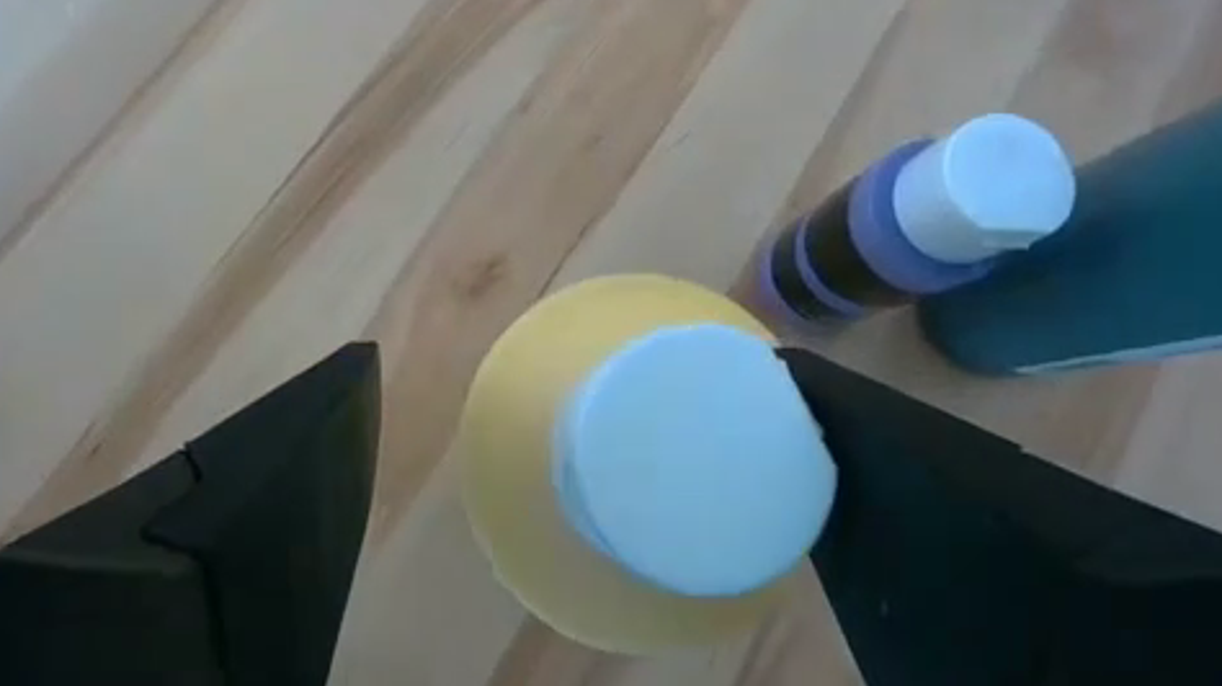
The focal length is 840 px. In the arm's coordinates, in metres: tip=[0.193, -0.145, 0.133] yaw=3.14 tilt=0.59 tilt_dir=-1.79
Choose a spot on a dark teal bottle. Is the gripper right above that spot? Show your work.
Dark teal bottle: pixel (1138, 256)
Where the gripper would land: (576, 379)
Gap right in the picture ≈ 0.134 m
Gap up in the picture ≈ 0.028 m
Picture right, in the arm's axes = (cos(yaw), sin(yaw)) = (cos(3.14), sin(3.14)) = (-1.000, 0.002)
Picture up, in the arm's axes = (-sin(yaw), cos(yaw)) = (-0.002, -1.000)
Move = gap right × picture right + gap up × picture up = 0.134 × (-1.000, 0.002) + 0.028 × (-0.002, -1.000) = (-0.134, -0.028) m
Target = tip + move = (0.193, -0.145) + (-0.134, -0.028) = (0.059, -0.173) m
Distance to move = √((-0.134)² + (-0.028)²) = 0.137 m
Lined up (within 0.02 m)? 0.137 ≥ 0.02, so no
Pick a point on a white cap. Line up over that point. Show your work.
White cap: pixel (663, 460)
Where the gripper would land: (576, 379)
Gap right in the picture ≈ 0.003 m
Gap up in the picture ≈ -0.010 m
Picture right, in the arm's axes = (cos(yaw), sin(yaw)) = (cos(3.14), sin(3.14)) = (-1.000, 0.002)
Picture up, in the arm's axes = (-sin(yaw), cos(yaw)) = (-0.002, -1.000)
Move = gap right × picture right + gap up × picture up = 0.003 × (-1.000, 0.002) + (-0.010) × (-0.002, -1.000) = (-0.003, 0.010) m
Target = tip + move = (0.193, -0.145) + (-0.003, 0.010) = (0.190, -0.135) m
Distance to move = √((-0.003)² + 0.010²) = 0.010 m
Lined up before moving (within 0.02 m)? 0.010 < 0.02, so yes
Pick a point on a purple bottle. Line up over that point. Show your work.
Purple bottle: pixel (908, 241)
Where the gripper would land: (576, 379)
Gap right in the picture ≈ 0.086 m
Gap up in the picture ≈ 0.032 m
Picture right, in the arm's axes = (cos(yaw), sin(yaw)) = (cos(3.14), sin(3.14)) = (-1.000, 0.002)
Picture up, in the arm's axes = (-sin(yaw), cos(yaw)) = (-0.002, -1.000)
Move = gap right × picture right + gap up × picture up = 0.086 × (-1.000, 0.002) + 0.032 × (-0.002, -1.000) = (-0.086, -0.032) m
Target = tip + move = (0.193, -0.145) + (-0.086, -0.032) = (0.107, -0.177) m
Distance to move = √((-0.086)² + (-0.032)²) = 0.092 m
Lined up before moving (within 0.02 m)? 0.092 ≥ 0.02, so no
